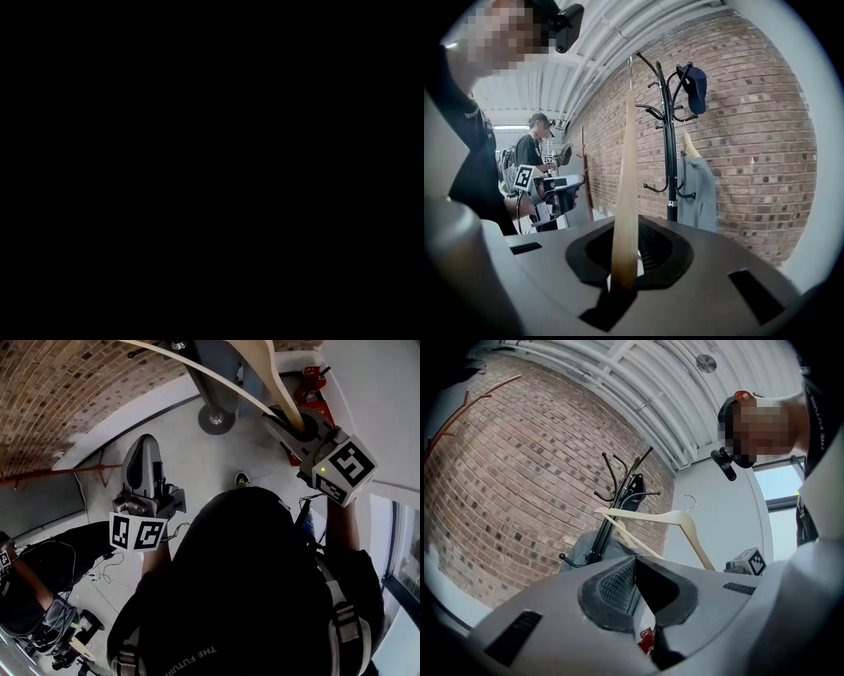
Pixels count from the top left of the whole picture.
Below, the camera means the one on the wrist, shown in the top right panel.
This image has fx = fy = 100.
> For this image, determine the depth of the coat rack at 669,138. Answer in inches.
16.1 in.
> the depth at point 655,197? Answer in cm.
83.1 cm.
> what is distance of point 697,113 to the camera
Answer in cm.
41.2 cm.
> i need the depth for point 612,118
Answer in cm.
114.7 cm.
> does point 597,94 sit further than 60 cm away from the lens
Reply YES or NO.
YES.
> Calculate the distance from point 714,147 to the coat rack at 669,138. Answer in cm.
34.4 cm.
